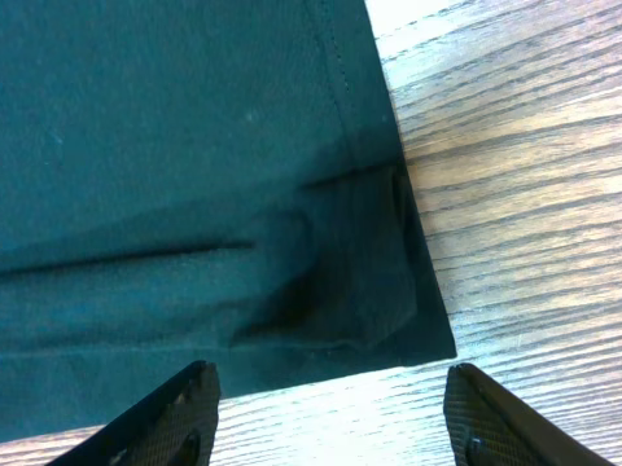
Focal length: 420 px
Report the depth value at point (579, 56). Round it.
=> Maybe 12 centimetres.
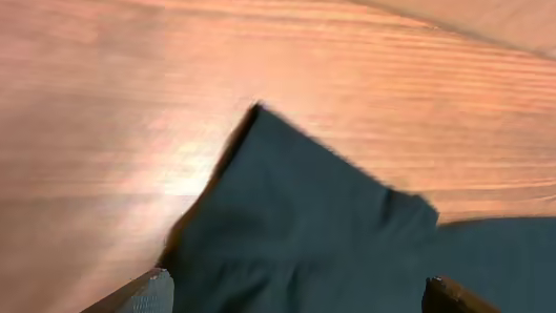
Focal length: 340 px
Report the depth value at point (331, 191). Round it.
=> Maybe 25 centimetres.
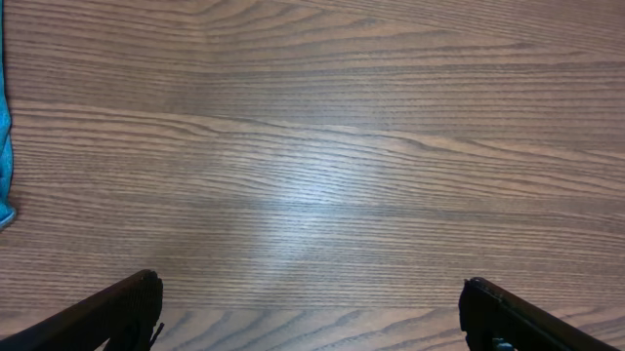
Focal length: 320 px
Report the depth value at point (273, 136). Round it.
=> Maybe 28 centimetres.
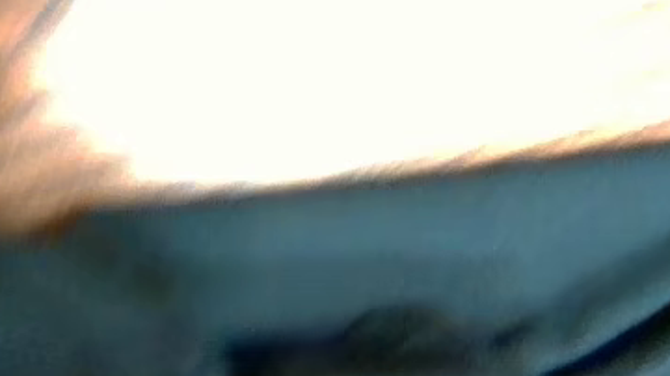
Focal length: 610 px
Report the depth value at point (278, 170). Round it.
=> Maybe 17 centimetres.
